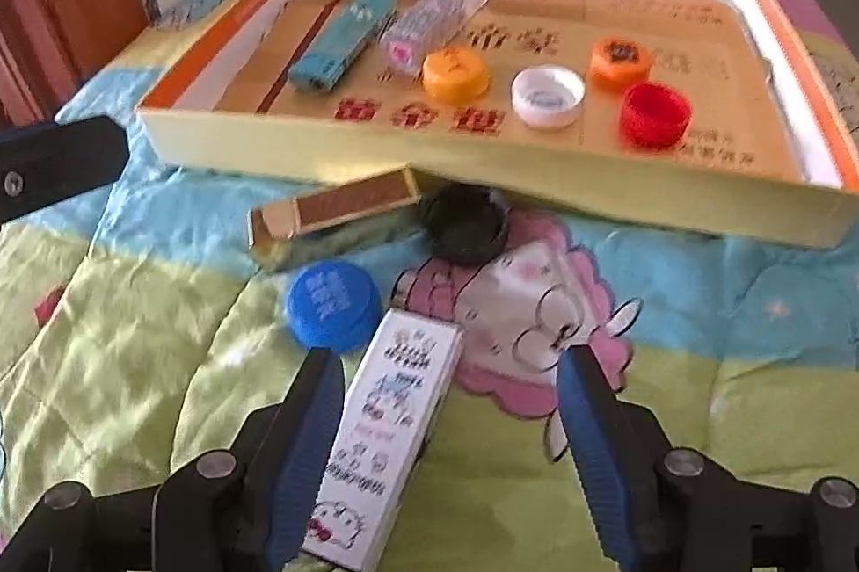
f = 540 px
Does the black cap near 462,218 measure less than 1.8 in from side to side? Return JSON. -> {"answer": true}
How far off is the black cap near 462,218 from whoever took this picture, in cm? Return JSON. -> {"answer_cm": 18.5}
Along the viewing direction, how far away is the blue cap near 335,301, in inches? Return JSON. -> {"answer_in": 6.3}
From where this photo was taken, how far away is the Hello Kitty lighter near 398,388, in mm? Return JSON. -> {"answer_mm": 143}
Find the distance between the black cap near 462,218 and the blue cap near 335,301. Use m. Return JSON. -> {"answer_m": 0.052}
